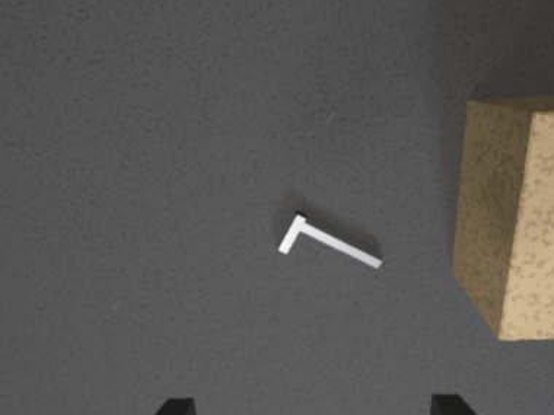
- The hex key at (327,238) is how far from the camera? Tell me briefly.
- 20.2 centimeters.
- Depth reading at point (292,406)? Tell me briefly.
- 25.0 centimeters from the camera.
- How far off is point (527,313) from whoever took this picture? Answer in a sentence.
- It's 14.5 centimeters away.
- What's the extra depth of point (110,348) beyond point (260,236)? Tell me briefly.
- 3.4 centimeters farther.
